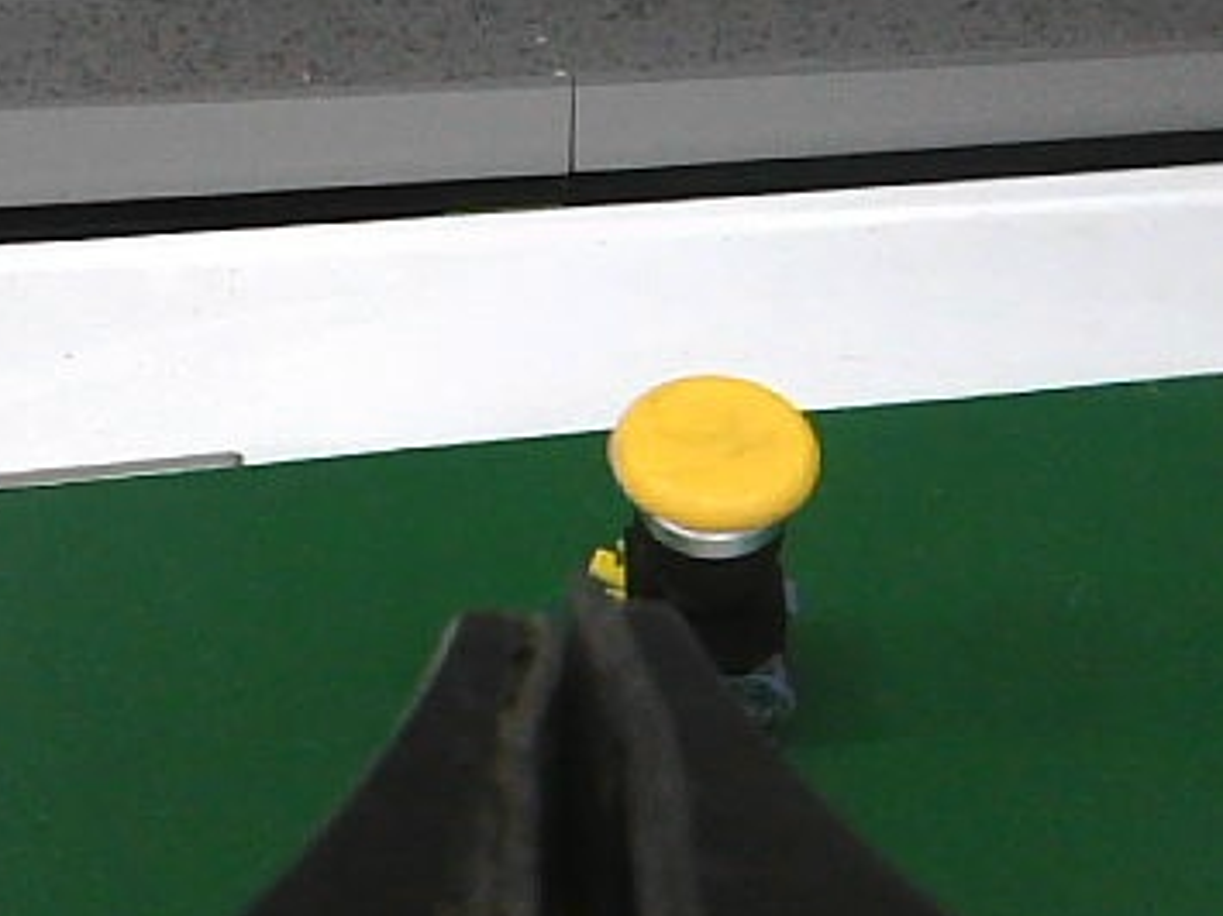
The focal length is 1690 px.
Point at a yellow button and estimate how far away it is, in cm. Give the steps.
Pixel: (714, 456)
Endpoints: (611, 454), (818, 454)
Size in the image = 818 - 611 = 207 px
Actual size: about 3.6 cm
Depth = focal length * actual size / size in the image = 1690 * 3.6 / 207 = 29.4 cm
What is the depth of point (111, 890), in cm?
32.3
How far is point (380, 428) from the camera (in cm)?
51.8
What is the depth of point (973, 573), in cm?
38.2
